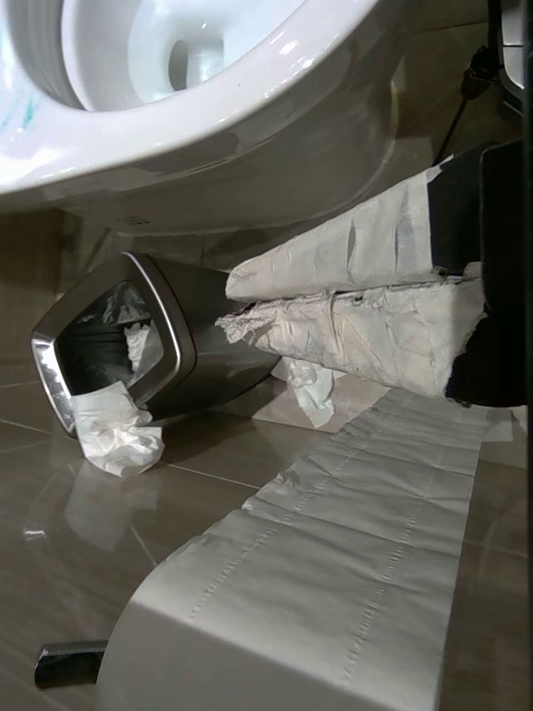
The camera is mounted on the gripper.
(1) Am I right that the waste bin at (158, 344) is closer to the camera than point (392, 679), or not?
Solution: No
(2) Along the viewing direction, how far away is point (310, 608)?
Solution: I'd say 6.3 in.
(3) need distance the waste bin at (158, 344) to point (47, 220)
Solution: I'd say 22.8 in.
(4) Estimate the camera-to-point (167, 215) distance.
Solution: Approximately 31.0 in.
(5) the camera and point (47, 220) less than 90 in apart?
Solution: Yes
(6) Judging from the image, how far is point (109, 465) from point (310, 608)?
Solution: Around 17.0 in, point to point.
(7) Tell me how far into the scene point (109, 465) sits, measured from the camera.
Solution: Looks like 21.4 in.
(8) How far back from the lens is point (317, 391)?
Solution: 30.6 in, roughly.
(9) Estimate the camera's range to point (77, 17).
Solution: Roughly 20.4 in.
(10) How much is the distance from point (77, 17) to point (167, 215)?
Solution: My estimate is 12.1 in.
